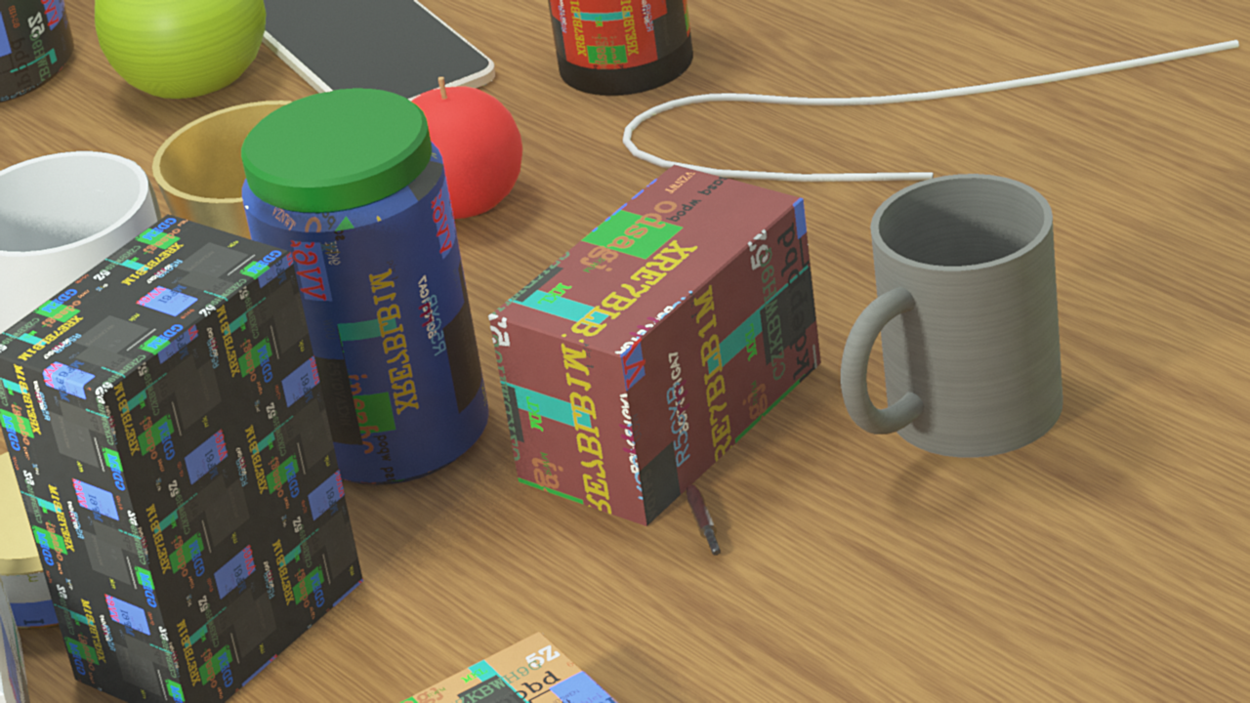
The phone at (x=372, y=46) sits 1.547 m from the camera.
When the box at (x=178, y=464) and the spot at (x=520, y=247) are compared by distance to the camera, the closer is the box at (x=178, y=464).
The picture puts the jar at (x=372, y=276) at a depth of 1.188 m.
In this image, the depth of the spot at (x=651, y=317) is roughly 1.176 m.
